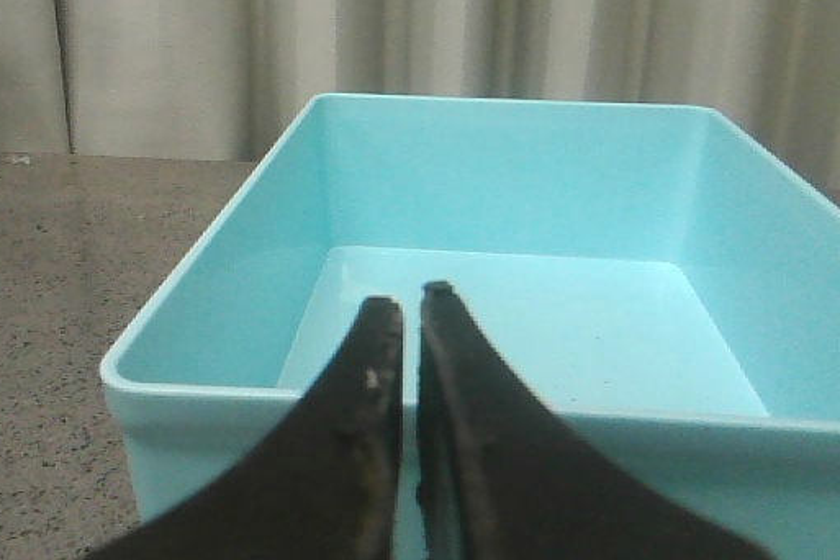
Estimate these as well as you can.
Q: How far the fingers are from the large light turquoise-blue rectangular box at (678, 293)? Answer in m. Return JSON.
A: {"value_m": 0.370}
